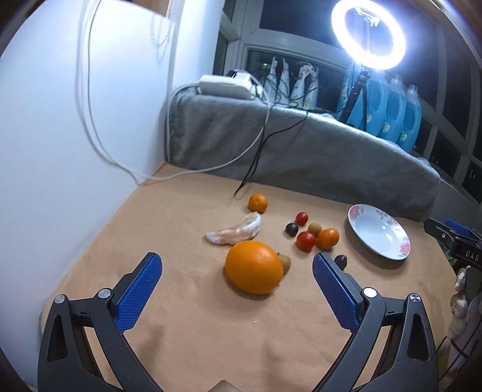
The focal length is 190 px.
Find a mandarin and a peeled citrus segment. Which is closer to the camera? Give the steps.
Mandarin: at (258, 203), depth ≈ 34.6 cm
Peeled citrus segment: at (236, 231), depth ≈ 27.7 cm
Compare the depths: 27.7 < 34.6
Closer to the camera: peeled citrus segment
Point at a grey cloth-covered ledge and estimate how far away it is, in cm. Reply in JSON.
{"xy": [301, 151], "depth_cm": 38.5}
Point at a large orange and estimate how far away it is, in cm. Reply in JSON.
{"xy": [254, 267], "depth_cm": 19.3}
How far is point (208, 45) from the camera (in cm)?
45.4
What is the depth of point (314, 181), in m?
0.42
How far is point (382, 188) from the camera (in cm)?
38.4
